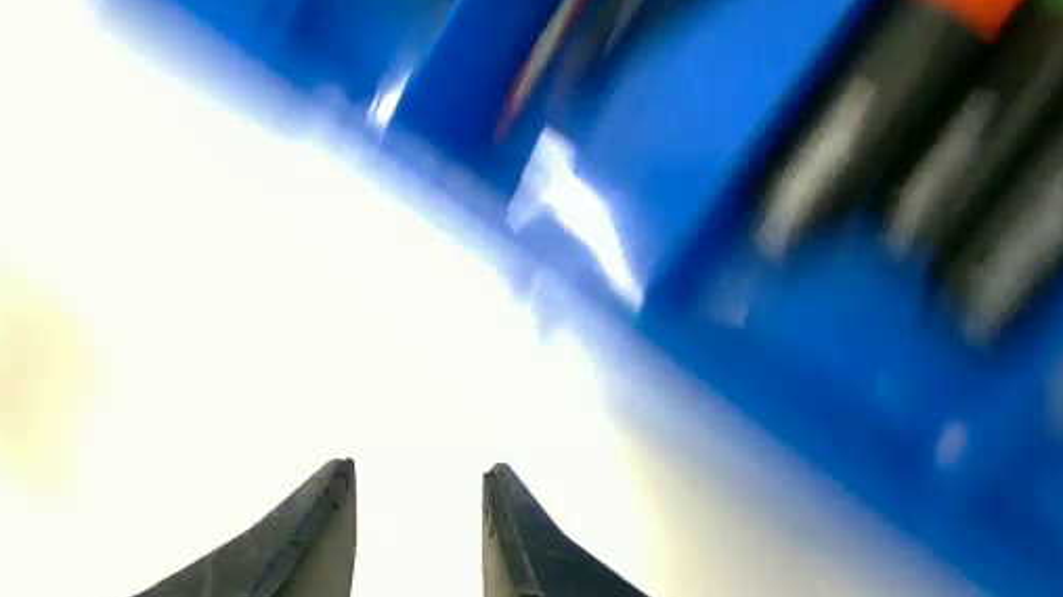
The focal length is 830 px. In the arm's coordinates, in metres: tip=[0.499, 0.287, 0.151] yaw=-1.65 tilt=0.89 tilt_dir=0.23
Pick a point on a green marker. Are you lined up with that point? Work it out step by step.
Green marker: pixel (1043, 63)
Going straight down, the gripper lands at: (572, 418)
Gap right in the picture ≈ 0.120 m
Gap up in the picture ≈ 0.092 m
Picture right, in the arm's axes = (cos(yaw), sin(yaw)) = (cos(-1.65), sin(-1.65)) = (-0.079, -0.997)
Picture up, in the arm's axes = (-sin(yaw), cos(yaw)) = (0.997, -0.079)
Move = gap right · picture right + gap up · picture up = 0.120 · (-0.079, -0.997) + 0.092 · (0.997, -0.079) = (0.082, -0.127) m
New position = tip + move = (0.499, 0.287) + (0.082, -0.127) = (0.581, 0.160) m
Distance to move = √(0.082² + (-0.127)²) = 0.151 m
Lined up (within 0.02 m)? 0.151 ≥ 0.02, so no
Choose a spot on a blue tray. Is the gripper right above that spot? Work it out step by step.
Blue tray: pixel (623, 181)
Going straight down, the gripper lands at: (572, 418)
Gap right in the picture ≈ 0.017 m
Gap up in the picture ≈ 0.075 m
Picture right, in the arm's axes = (cos(yaw), sin(yaw)) = (cos(-1.65), sin(-1.65)) = (-0.079, -0.997)
Picture up, in the arm's axes = (-sin(yaw), cos(yaw)) = (0.997, -0.079)
Move = gap right · picture right + gap up · picture up = 0.017 · (-0.079, -0.997) + 0.075 · (0.997, -0.079) = (0.073, -0.023) m
New position = tip + move = (0.499, 0.287) + (0.073, -0.023) = (0.572, 0.264) m
Distance to move = √(0.073² + (-0.023)²) = 0.077 m
Lined up (within 0.02 m)? 0.077 ≥ 0.02, so no
